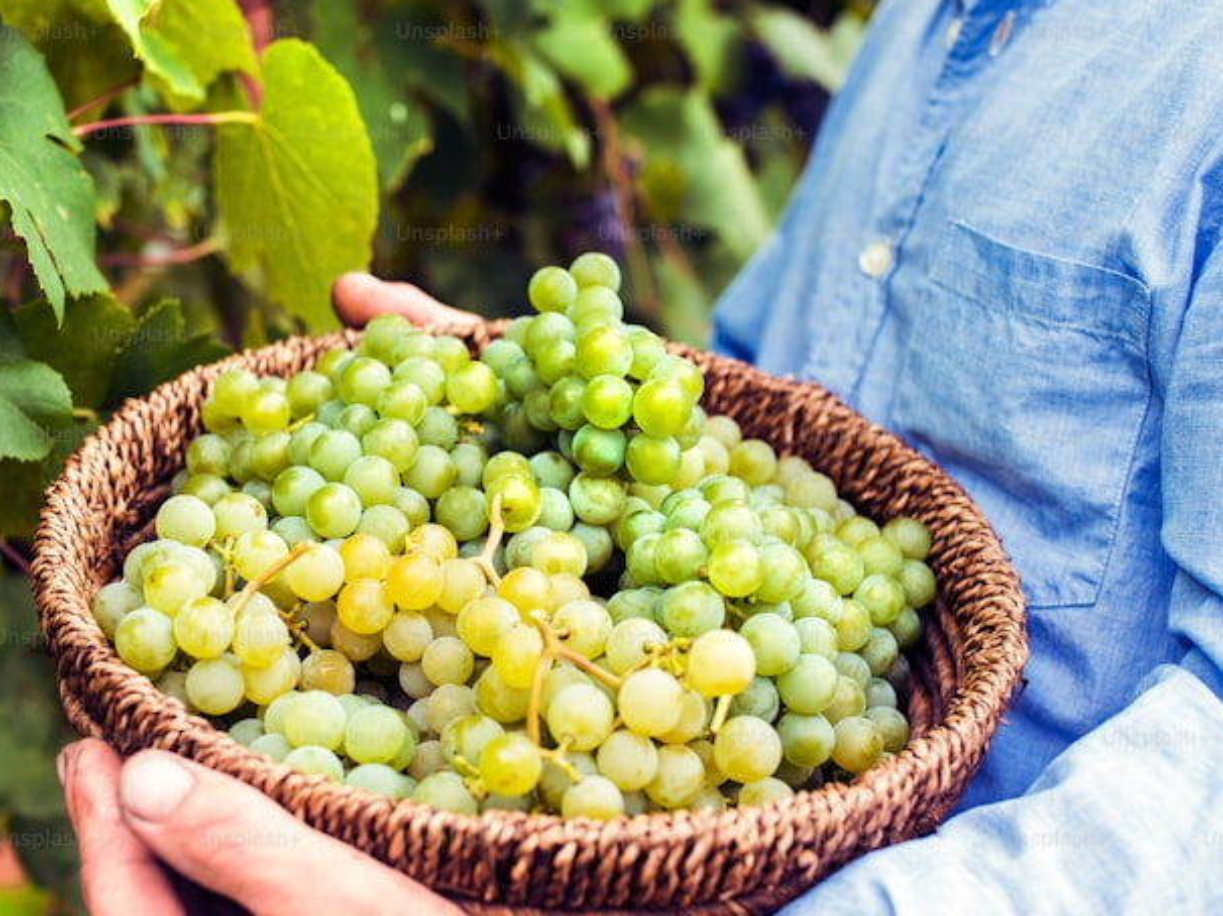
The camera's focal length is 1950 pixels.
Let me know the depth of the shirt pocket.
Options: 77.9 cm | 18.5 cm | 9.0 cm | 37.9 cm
77.9 cm
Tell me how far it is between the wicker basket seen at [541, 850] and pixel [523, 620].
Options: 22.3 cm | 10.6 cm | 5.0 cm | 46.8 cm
10.6 cm
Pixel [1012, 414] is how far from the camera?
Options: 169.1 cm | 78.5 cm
78.5 cm
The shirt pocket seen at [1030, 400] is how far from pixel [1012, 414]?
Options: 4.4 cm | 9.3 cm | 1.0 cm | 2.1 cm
1.0 cm
